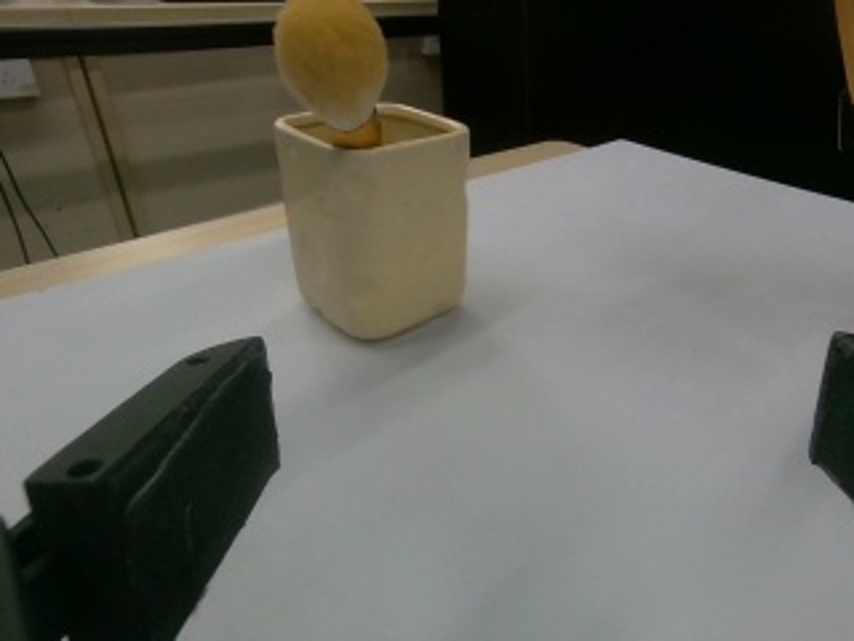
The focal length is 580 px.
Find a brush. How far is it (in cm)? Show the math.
Position in the image: (329, 46)
Opposite edges: (281, 74), (385, 74)
Size in the image = 385 - 281 = 104 px
Real size: about 4.0 cm
Depth = focal length * real size / size in the image = 580 * 4.0 / 104 = 22.3 cm
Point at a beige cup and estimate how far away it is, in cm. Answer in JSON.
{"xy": [374, 198], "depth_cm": 27.1}
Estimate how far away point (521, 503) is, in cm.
23.0
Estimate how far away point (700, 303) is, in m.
0.375
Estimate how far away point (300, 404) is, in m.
0.276
